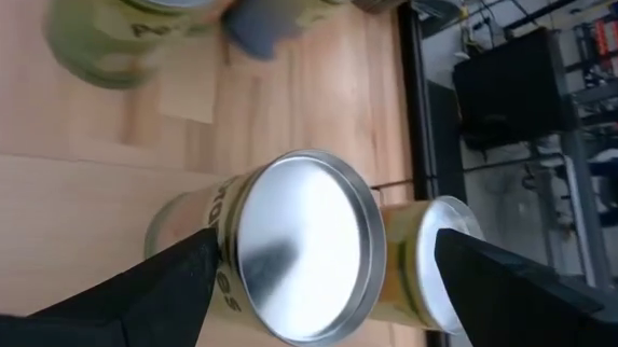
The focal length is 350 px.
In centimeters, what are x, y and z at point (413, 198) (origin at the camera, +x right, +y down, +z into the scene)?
(12.2, 3.0, 41.2)

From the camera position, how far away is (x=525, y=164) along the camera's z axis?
258.6cm

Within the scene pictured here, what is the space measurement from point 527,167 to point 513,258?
2.98 m

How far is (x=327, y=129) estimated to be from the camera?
0.34 meters

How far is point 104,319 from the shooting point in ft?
0.18

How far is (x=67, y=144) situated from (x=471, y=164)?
90.68 inches

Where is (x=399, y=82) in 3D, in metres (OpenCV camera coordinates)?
(0.110, -0.111, 0.433)

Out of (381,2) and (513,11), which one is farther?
(513,11)

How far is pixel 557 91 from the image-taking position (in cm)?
185.9

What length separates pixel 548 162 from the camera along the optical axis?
260.4cm

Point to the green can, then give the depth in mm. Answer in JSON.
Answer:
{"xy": [302, 259], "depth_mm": 124}

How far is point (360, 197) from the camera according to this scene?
0.480 ft

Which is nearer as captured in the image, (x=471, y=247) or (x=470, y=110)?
(x=471, y=247)

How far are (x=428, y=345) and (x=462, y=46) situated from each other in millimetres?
2483

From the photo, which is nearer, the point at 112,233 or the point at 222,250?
the point at 222,250

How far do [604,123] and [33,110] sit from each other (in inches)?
112.02

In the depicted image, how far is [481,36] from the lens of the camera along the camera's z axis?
8.228 feet

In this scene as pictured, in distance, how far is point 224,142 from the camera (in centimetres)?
26.6
